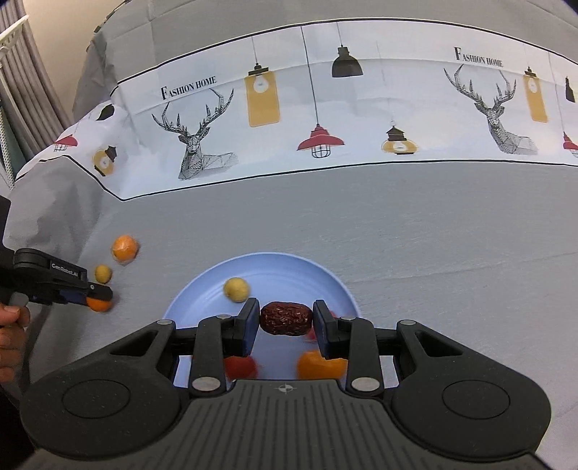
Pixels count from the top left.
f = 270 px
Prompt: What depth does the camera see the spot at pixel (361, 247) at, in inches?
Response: 11.9

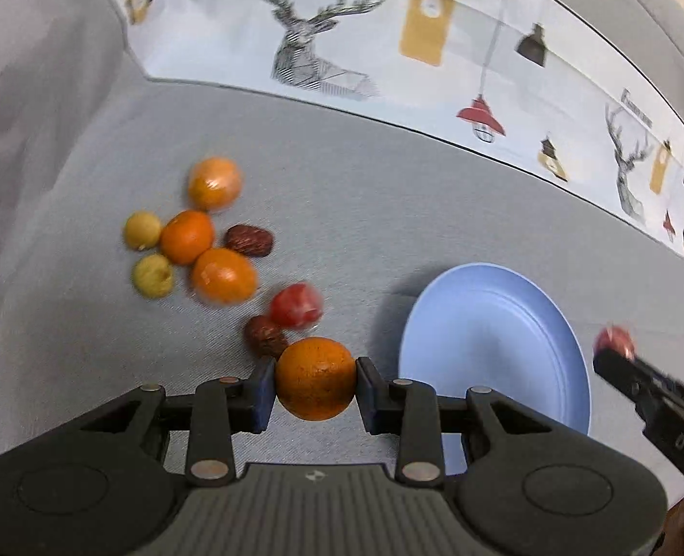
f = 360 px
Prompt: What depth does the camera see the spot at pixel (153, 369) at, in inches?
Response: 7.4

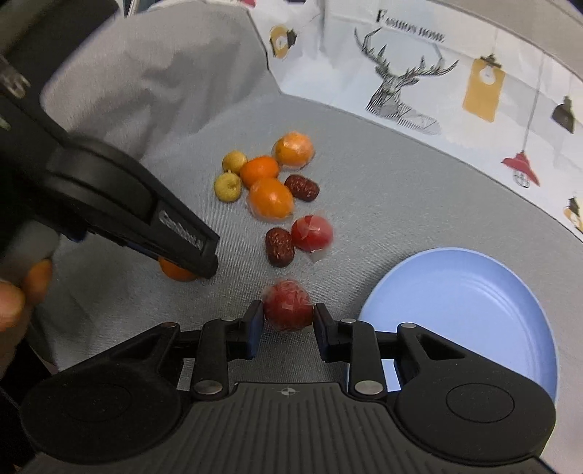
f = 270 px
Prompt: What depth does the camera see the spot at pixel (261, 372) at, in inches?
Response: 6.5

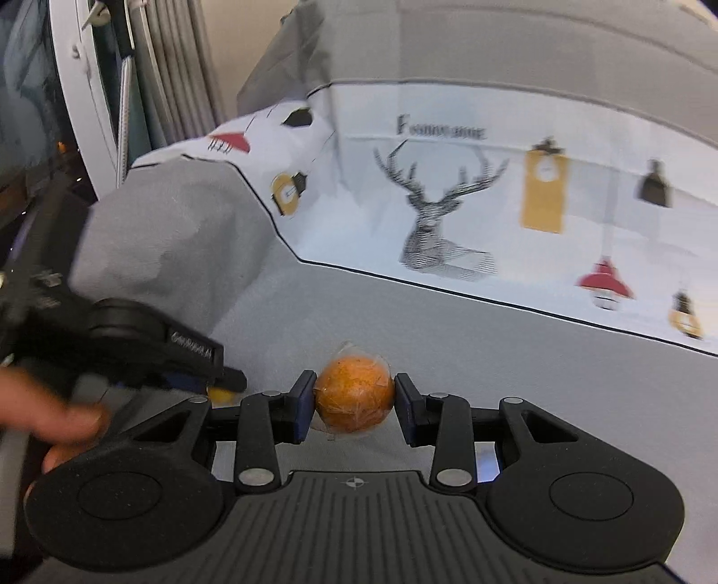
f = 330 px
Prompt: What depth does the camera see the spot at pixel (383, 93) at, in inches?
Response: 17.0

